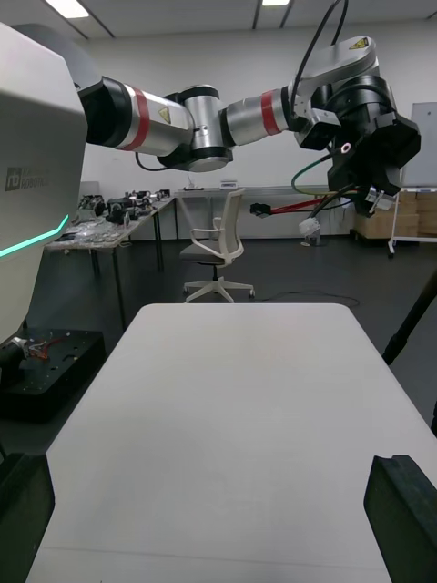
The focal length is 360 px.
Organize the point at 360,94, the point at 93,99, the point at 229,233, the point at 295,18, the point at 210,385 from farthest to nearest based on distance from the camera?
1. the point at 295,18
2. the point at 229,233
3. the point at 210,385
4. the point at 360,94
5. the point at 93,99

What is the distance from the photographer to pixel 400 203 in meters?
4.38

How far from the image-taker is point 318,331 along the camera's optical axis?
3.535 feet

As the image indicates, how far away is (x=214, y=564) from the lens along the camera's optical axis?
46.9cm

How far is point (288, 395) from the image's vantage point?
0.80 metres

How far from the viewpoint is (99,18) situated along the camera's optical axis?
3897 mm

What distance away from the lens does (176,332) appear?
1.11 meters

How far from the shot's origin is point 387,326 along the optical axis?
2687mm

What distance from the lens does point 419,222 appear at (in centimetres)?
443.3

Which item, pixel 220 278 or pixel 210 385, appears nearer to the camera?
pixel 210 385

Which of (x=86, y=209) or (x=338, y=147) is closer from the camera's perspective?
(x=338, y=147)

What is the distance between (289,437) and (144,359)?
44.9 centimetres

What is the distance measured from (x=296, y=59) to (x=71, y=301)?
12.828 feet

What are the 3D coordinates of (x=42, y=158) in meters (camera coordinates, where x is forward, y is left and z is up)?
(0.271, 0.131, 0.103)

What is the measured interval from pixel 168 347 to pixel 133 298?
2.33 m

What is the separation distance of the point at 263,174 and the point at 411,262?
7.112 feet

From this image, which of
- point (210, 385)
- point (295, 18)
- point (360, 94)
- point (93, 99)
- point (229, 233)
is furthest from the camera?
point (295, 18)

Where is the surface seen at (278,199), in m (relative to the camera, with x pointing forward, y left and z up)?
(4.907, -0.886, 1.270)

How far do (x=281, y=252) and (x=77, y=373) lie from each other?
3198 millimetres

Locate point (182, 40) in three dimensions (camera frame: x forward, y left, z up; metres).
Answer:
(4.356, 0.381, 3.101)

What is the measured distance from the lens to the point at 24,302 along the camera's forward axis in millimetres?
341

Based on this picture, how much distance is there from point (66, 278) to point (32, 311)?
34.13 inches

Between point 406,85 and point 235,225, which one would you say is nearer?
point 235,225
